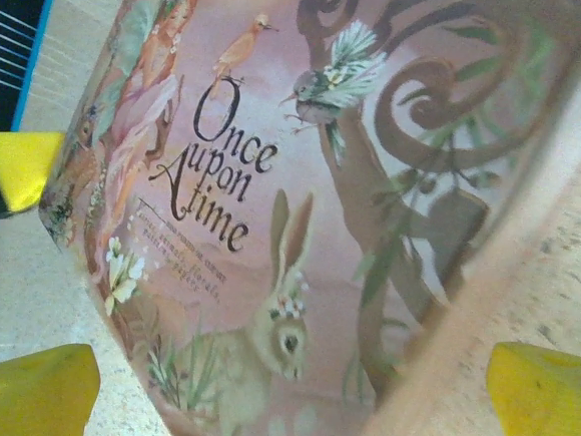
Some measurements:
- does the point at (x=316, y=428) sit further than 70 mm away from the lens
Return a boolean.
- true
- What's the z-distance of the point at (x=135, y=330) from the camera in millimeters?
- 161 mm
- Next, the distance between the point at (x=66, y=298) and the point at (x=135, y=330). [millimeters]
- 287 mm
- Find the depth of the point at (x=576, y=64). [millimeters]
- 82 mm
- Compared to the point at (x=472, y=146), how much farther from the lens is the point at (x=154, y=277) in millimeters?
- 69 mm
- Could you check which is nearer to the camera, the point at (x=66, y=298) or the point at (x=553, y=2)?
- the point at (x=553, y=2)
